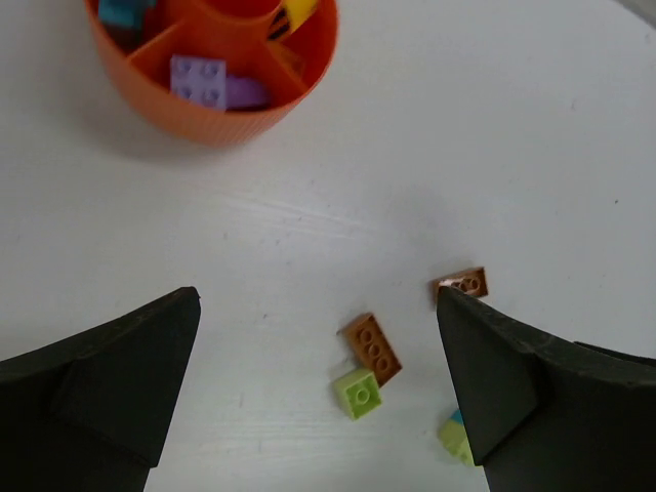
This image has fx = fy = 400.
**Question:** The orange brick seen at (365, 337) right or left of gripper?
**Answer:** right

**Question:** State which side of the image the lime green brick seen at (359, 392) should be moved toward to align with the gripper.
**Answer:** left

